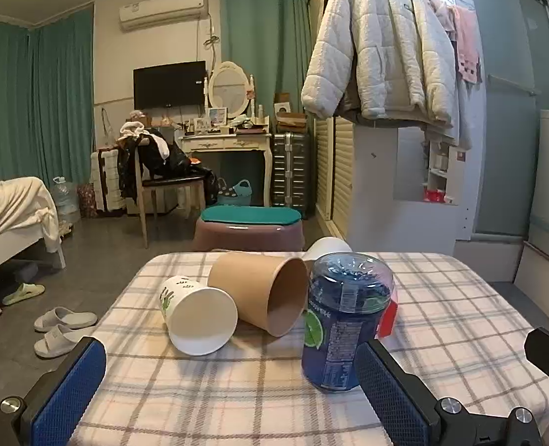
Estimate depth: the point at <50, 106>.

269 centimetres, roughly.

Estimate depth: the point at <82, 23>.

242 centimetres, roughly.

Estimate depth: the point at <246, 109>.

265 centimetres, roughly.

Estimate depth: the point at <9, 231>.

107 centimetres, roughly.

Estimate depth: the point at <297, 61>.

256 centimetres, roughly.

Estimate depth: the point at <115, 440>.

16 centimetres, roughly.

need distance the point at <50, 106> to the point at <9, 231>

254 centimetres

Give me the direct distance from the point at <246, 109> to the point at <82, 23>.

About 227 centimetres apart.

